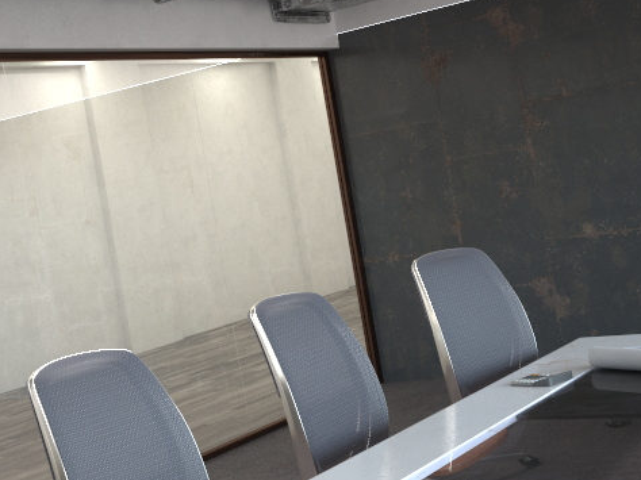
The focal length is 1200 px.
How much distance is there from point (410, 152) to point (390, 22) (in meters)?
0.92

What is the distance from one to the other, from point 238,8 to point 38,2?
180 centimetres

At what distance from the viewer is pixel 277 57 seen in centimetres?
820

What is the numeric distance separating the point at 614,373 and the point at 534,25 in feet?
14.2

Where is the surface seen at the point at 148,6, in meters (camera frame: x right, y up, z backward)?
(-1.01, 1.37, -6.91)

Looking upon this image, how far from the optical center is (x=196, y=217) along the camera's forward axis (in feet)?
23.8

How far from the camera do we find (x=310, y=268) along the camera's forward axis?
27.0ft

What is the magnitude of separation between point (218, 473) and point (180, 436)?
11.9ft

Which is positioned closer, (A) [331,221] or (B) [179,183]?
(B) [179,183]

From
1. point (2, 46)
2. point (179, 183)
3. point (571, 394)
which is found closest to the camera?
point (571, 394)

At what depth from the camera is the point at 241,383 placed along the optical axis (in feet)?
24.5

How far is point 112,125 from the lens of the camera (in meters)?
6.73

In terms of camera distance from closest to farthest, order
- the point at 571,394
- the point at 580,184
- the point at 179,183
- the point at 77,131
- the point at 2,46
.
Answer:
the point at 571,394 < the point at 2,46 < the point at 77,131 < the point at 179,183 < the point at 580,184

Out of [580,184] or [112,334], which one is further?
[580,184]

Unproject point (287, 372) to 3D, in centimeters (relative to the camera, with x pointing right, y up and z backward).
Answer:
(-10, -40, -363)

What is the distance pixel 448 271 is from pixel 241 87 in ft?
11.5

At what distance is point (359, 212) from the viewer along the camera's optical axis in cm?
874

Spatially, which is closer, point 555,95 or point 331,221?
point 555,95

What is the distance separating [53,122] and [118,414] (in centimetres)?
359

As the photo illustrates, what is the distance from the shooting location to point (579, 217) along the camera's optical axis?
7.88 metres

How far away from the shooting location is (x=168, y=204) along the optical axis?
23.2ft

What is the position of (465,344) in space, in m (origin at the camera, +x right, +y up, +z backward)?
(0.53, -0.38, -4.51)

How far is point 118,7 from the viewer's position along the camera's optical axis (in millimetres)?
6686
